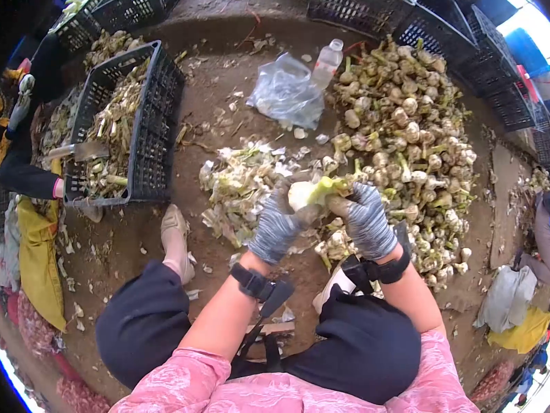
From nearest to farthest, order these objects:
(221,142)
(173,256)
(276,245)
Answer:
(276,245) < (173,256) < (221,142)

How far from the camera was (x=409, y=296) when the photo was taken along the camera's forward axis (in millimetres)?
247

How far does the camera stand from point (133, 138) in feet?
1.212

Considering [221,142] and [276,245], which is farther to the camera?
[221,142]

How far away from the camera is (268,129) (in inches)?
23.89

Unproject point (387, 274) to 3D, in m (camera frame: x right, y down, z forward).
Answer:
(0.161, 0.097, 0.262)

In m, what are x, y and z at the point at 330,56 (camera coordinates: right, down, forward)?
(0.138, -0.404, 0.448)

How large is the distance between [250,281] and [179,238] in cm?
34.0

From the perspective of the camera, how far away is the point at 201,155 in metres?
0.597

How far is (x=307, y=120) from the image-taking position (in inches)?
23.44

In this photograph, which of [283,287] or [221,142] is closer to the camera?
[283,287]

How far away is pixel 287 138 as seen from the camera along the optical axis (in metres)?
0.611

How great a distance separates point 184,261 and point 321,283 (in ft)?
1.336

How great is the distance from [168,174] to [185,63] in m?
0.421

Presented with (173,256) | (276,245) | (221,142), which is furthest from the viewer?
(221,142)

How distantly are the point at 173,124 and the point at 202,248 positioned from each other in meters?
0.395

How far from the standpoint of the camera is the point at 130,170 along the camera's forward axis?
14.60 inches

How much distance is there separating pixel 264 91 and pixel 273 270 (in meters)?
0.534

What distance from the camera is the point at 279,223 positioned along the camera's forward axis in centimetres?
28.9

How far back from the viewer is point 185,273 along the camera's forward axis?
521 mm

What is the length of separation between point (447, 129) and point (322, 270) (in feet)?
1.936

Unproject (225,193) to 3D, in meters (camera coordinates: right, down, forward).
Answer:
(-0.133, -0.036, 0.556)
